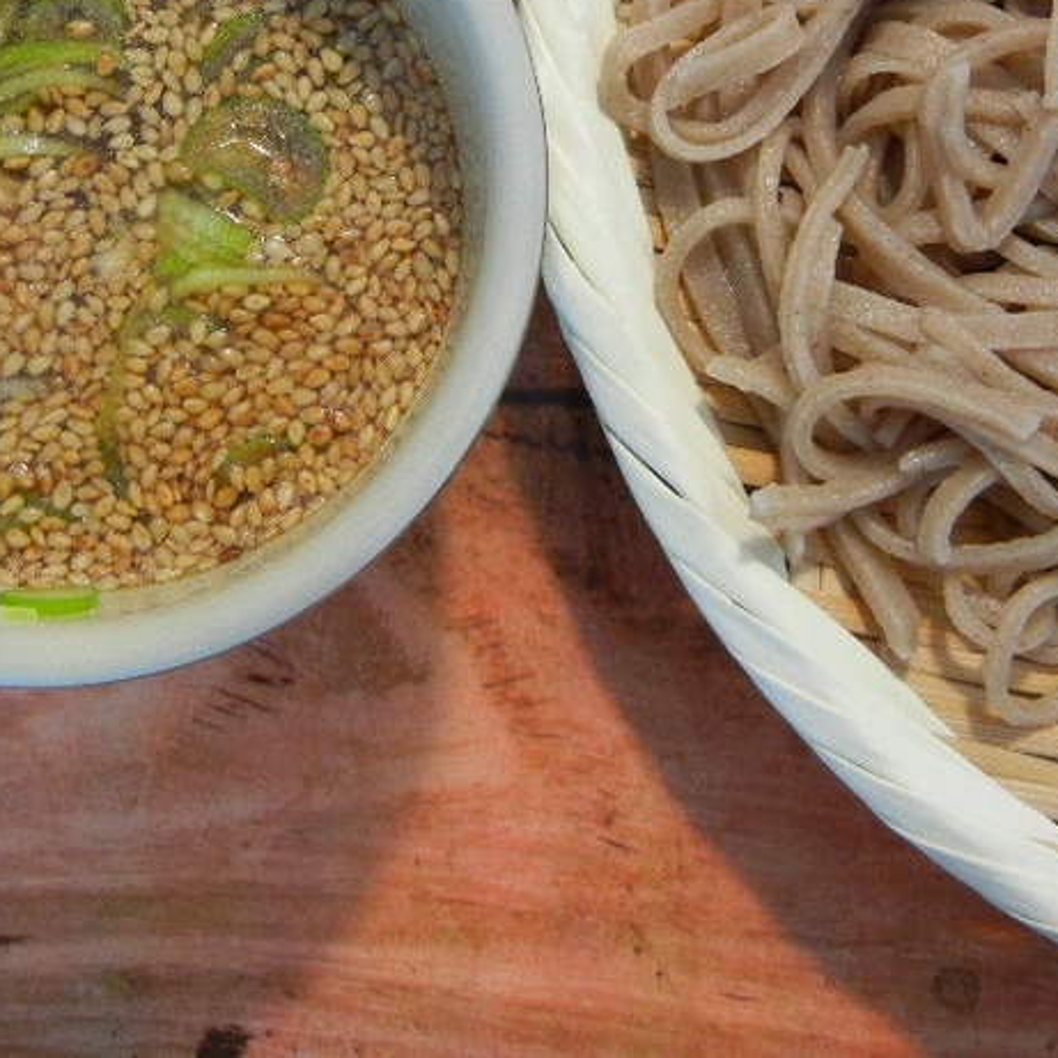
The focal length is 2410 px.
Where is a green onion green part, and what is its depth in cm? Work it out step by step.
Pixel: (260, 154)
Edges: (196, 122), (327, 184)
Size in the image = sqrt((327 - 196)^2 + (184 - 122)^2) = 145 px
True size ≈ 1.4 cm
Distance from the camera = focal length * true size / size in the image = 2410 * 1.4 / 145 = 23.3 cm
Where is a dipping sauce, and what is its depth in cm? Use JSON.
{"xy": [92, 221], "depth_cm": 22.9}
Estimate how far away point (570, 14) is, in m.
0.240
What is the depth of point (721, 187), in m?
0.253
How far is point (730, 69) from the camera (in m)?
0.241
